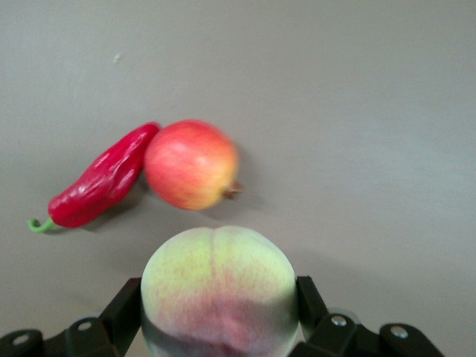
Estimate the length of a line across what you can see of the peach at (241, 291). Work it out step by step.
Actual size ≈ 7.2 cm
Endpoints: (141, 291), (296, 291)
Size in pixels = 296 − 141 = 155 px
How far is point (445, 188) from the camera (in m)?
0.270
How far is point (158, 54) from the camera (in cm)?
28.7
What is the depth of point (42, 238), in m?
0.302
